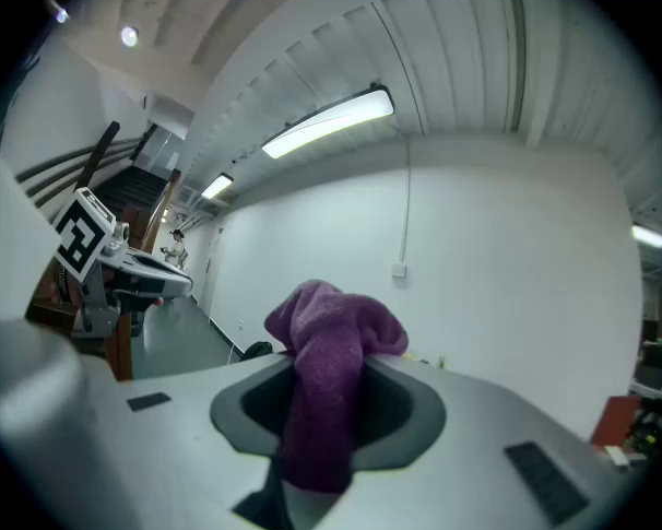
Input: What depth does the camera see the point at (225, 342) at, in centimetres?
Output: Looks like 208.1 centimetres.
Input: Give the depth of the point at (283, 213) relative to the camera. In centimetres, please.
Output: I'd estimate 189.2 centimetres.
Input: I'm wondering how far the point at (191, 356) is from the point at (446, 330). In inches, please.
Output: 96.6 inches
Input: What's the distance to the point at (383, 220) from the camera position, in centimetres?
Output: It's roughly 115.1 centimetres from the lens.
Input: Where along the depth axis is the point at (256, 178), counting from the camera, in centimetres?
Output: I'd say 241.1 centimetres.
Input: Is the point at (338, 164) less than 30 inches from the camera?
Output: no
